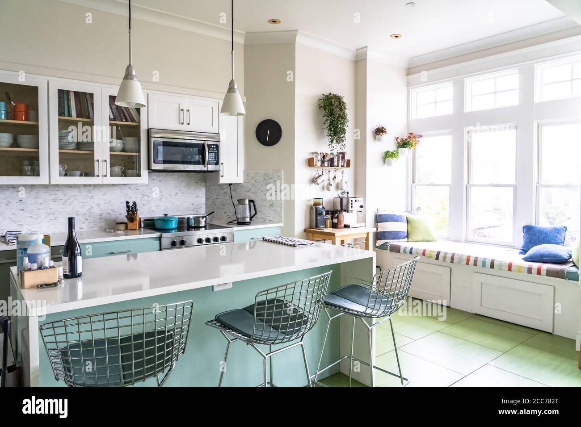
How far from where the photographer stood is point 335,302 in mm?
2568

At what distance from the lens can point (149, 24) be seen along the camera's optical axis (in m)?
4.16

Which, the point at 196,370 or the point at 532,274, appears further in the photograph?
the point at 532,274

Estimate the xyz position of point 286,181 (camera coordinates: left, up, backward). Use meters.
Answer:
(0.04, 0.36, -4.71)

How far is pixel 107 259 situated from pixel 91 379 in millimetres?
1092

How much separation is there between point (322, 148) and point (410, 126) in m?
1.52

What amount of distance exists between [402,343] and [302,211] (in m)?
1.83

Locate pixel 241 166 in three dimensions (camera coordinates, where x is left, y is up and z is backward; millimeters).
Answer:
(558, 533, -4754)

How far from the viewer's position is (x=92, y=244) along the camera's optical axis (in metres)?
3.56

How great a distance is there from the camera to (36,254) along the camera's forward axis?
1923 millimetres

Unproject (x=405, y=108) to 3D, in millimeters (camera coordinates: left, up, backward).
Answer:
(-1564, 1430, -5719)

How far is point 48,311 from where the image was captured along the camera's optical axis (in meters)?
1.62

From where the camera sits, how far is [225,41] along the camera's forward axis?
4.65 m

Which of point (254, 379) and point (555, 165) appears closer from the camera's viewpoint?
point (254, 379)

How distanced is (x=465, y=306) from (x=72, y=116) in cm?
427

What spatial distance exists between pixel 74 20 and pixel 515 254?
4.84 meters

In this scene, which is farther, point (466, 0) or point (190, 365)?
point (466, 0)

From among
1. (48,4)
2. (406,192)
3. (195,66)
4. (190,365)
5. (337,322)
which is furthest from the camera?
(406,192)

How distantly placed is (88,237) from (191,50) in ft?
7.23

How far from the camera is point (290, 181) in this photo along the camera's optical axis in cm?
470

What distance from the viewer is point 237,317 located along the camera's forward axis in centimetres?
221

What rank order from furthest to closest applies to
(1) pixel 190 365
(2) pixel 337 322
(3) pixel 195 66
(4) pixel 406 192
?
(4) pixel 406 192, (3) pixel 195 66, (2) pixel 337 322, (1) pixel 190 365
